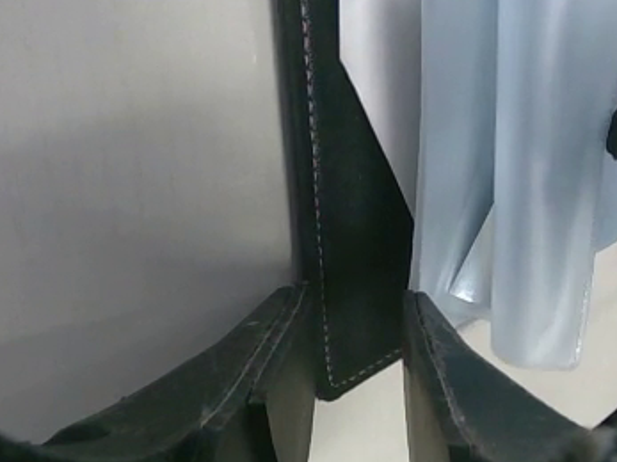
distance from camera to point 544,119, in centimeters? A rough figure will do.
The camera sees point 544,119 at a depth of 15 cm.
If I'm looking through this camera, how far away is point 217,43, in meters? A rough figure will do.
From the viewpoint of this photo, point 217,43 is 0.12 m away.
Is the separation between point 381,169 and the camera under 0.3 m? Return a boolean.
True
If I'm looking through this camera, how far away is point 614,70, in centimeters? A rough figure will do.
Measured from the camera, point 614,70 is 15 cm away.
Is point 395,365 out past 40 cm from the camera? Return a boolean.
False
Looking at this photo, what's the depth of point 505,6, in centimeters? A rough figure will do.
The range from the camera to point 505,6 is 14 cm.
